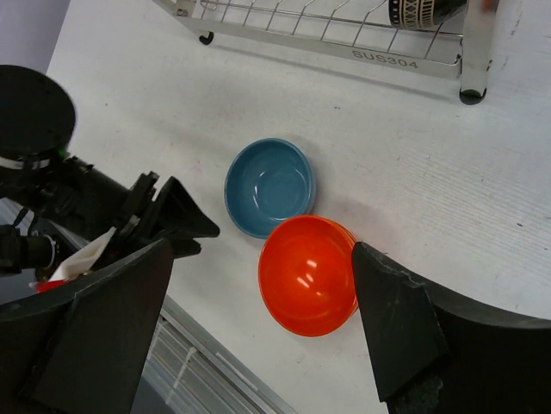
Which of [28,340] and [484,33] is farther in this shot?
[484,33]

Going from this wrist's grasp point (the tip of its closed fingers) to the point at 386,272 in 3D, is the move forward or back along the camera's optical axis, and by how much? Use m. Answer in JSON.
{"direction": "back", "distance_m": 0.042}

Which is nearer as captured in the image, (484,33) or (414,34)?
(484,33)

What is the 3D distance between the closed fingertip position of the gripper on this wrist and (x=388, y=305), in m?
0.062

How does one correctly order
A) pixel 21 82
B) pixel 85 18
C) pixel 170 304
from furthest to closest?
pixel 85 18 > pixel 170 304 > pixel 21 82

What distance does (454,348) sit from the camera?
0.219 ft

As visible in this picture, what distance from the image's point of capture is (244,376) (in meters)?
0.436

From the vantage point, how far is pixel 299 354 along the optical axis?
39.9 cm

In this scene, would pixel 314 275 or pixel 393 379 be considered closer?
pixel 393 379

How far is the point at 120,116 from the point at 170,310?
1.162 ft

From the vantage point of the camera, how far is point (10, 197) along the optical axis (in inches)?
10.08

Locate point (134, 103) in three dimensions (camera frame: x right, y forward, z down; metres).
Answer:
(-0.245, 0.583, -0.189)

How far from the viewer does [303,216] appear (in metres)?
0.327

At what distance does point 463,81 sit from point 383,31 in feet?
0.406

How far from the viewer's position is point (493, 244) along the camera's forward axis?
31.3cm

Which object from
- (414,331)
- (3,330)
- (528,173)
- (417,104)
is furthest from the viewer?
(417,104)

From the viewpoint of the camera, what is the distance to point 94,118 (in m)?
0.640

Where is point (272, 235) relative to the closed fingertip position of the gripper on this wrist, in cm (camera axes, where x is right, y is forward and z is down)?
(0.3, 19.7, 0.8)

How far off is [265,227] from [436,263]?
192mm

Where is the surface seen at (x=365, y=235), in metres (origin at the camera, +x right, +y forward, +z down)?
(0.099, 0.372, 0.025)

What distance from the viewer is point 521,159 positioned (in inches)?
12.10

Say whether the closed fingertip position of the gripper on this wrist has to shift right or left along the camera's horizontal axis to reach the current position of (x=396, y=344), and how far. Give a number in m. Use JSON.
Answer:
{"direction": "right", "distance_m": 0.042}

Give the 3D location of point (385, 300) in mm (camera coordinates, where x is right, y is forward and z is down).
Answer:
(35, 107, 28)

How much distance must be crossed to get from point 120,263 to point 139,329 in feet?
0.077

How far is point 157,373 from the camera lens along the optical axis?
512 millimetres

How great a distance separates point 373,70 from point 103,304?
0.380 m

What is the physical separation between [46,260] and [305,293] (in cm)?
54.0
